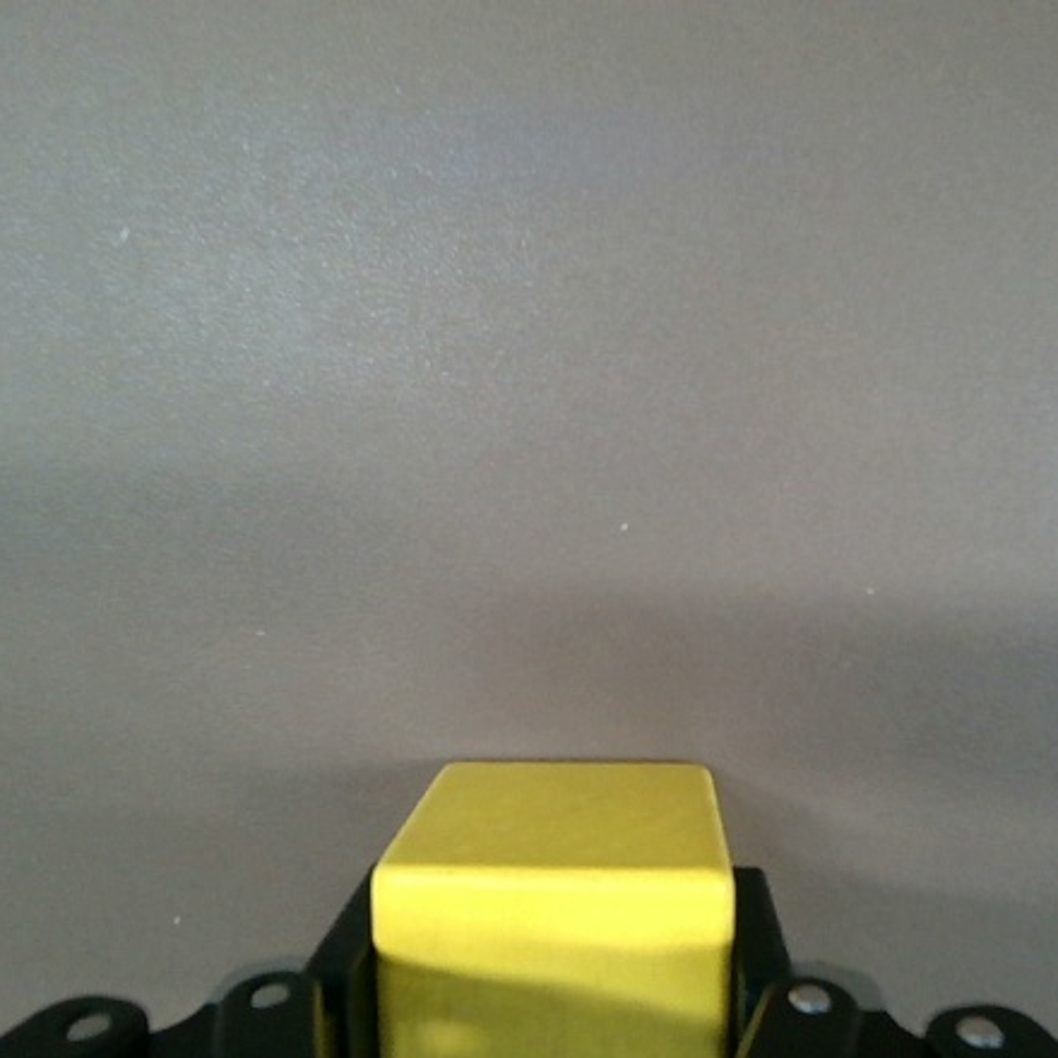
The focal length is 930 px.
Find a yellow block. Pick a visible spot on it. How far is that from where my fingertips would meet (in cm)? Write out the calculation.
Where the fingertips would meet: at (572, 919), depth ≈ 16.4 cm
Yellow block: at (549, 895), depth ≈ 12.3 cm
Ahead = object depth - fingertip depth = 12.3 - 16.4 = -4.1 cm
Right of the fingertips ≈ 0.0 cm
Down from the fingertips ≈ -1.8 cm
Distance = √(ahead² + right² + down²) = √((-4.1)² + 0.0² + (-1.8)²) = 4.5 cm
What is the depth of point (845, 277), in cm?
16.2
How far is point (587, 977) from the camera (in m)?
0.12
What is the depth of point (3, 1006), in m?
0.18
